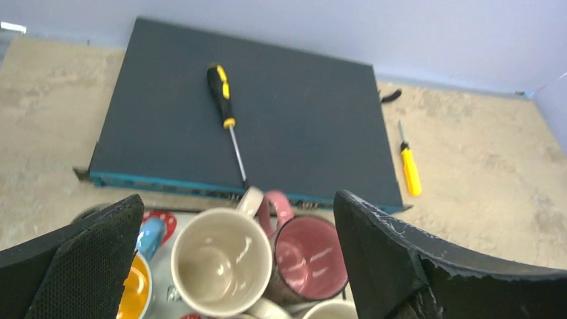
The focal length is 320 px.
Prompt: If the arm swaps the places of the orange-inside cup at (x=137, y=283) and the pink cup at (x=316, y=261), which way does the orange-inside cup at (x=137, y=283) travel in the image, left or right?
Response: right

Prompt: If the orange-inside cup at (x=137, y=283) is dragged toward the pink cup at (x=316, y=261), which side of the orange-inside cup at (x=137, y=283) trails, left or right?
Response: left

